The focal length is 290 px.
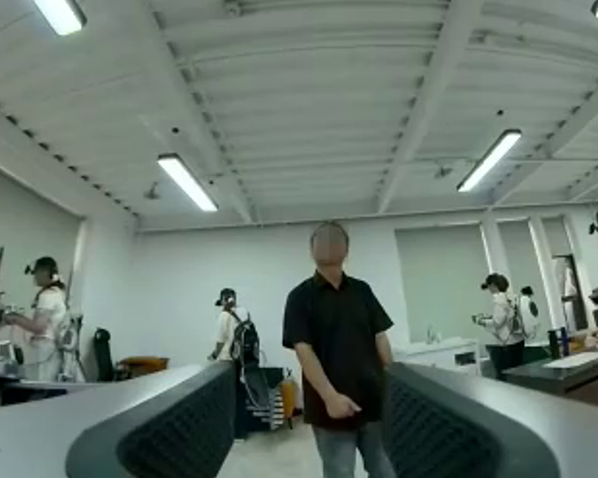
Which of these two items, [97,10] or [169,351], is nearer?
[97,10]

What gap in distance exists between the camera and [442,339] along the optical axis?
3588 mm

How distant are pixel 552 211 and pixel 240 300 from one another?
5.116 meters

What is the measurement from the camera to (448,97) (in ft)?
6.946

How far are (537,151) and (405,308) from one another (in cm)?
258.6

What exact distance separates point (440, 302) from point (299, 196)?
7.954ft

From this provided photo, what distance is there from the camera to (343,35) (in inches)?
63.08

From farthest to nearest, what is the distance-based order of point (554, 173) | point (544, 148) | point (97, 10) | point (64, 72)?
point (554, 173) → point (544, 148) → point (64, 72) → point (97, 10)

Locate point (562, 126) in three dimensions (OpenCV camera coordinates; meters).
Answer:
(2.792, -1.160, 2.344)

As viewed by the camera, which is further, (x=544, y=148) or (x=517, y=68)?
(x=544, y=148)

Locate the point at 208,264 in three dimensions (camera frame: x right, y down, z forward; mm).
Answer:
(-1278, 360, 4062)

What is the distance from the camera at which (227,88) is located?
6.523 feet

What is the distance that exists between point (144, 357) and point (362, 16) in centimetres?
430.9

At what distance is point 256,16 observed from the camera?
1459 millimetres

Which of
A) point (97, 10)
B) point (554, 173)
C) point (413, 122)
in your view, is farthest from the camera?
point (554, 173)

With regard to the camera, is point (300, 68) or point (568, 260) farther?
point (568, 260)

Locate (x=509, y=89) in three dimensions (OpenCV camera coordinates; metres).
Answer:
(1.771, -1.237, 1.964)

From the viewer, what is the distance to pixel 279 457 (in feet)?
7.091

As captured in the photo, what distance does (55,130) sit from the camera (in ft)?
7.163

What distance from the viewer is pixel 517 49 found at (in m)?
1.569

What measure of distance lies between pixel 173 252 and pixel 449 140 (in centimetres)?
383.9

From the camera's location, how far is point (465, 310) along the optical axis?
3.728m

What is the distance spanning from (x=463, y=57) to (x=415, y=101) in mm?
539
